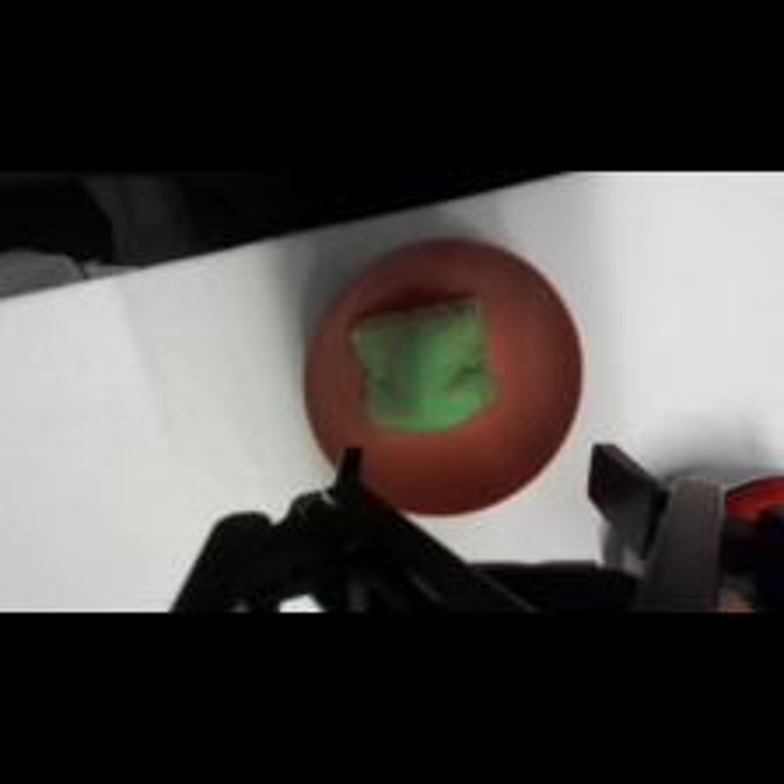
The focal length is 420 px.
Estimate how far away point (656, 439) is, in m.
0.35
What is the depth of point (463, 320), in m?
0.29
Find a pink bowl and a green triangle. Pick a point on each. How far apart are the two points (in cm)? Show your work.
Pink bowl: at (526, 446), depth: about 29.3 cm
Green triangle: at (421, 365), depth: about 27.7 cm
Offset across the image: about 9.2 cm
Depth offset = 29.3 - 27.7 = 1.6 cm
Straight-line distance = sqrt(offset across the image^2 + depth offset^2) = sqrt(9.2^2 + 1.6^2) = 9.3 cm
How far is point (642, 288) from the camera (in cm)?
32.0
